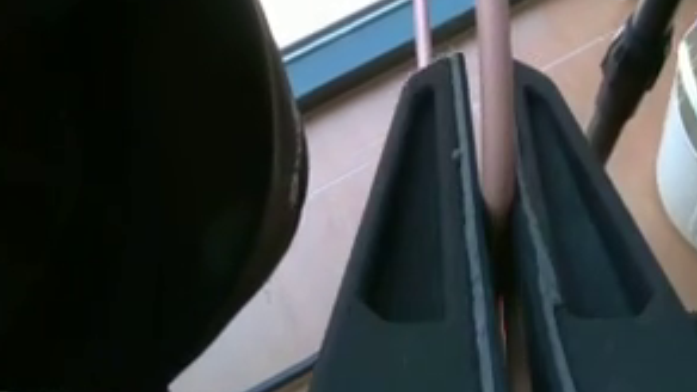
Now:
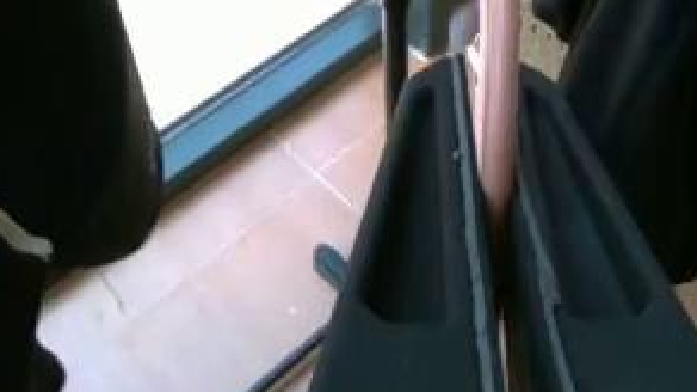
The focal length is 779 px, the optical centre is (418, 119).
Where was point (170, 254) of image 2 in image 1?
[313, 162]
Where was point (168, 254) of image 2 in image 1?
[311, 162]
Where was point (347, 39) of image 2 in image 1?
out of view
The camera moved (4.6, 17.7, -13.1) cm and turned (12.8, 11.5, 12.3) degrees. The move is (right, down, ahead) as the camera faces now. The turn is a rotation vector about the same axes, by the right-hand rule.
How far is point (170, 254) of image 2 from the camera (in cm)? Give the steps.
In image 1: (313, 162)
Lens distortion: small
With the camera's turn undone = (313, 162) rotated by (-12.8, -11.5, -12.3) degrees = (172, 389)
Shift in y = 389 - 254 = 135 px
Pixels from centre = 389 - 119 = 270 px
Depth = (focal length × move down - pixels from centre × move ahead) / shift = (779 × 17.7 - 270 × (-13.1)) / 135 = (13788.3 - (-3537)) / 135 = 17325.3 / 135 = 128.3 cm
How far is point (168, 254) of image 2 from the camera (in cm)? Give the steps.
In image 1: (311, 162)
Lens distortion: small
With the camera's turn undone = (311, 162) rotated by (-12.8, -11.5, -12.3) degrees = (170, 390)
Shift in y = 390 - 254 = 136 px
Pixels from centre = 390 - 119 = 271 px
Depth = (focal length × move down - pixels from centre × move ahead) / shift = (779 × 17.7 - 271 × (-13.1)) / 136 = (13788.3 - (-3550.1)) / 136 = 17338.4 / 136 = 127.5 cm
